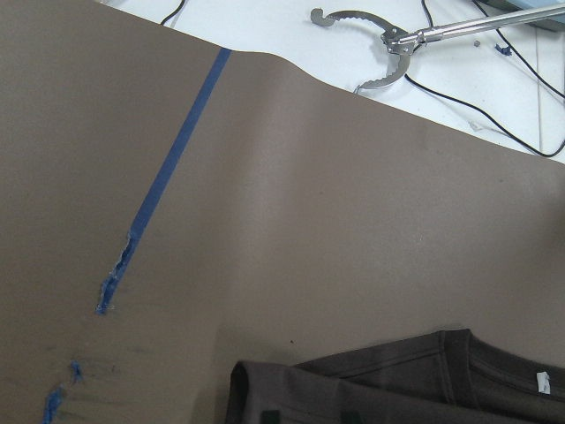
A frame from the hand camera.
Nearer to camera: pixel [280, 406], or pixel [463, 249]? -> pixel [280, 406]
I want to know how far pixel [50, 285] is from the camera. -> 268mm
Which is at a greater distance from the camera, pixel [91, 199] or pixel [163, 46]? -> pixel [163, 46]
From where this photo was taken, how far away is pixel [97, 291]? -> 272mm
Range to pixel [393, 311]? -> 304mm
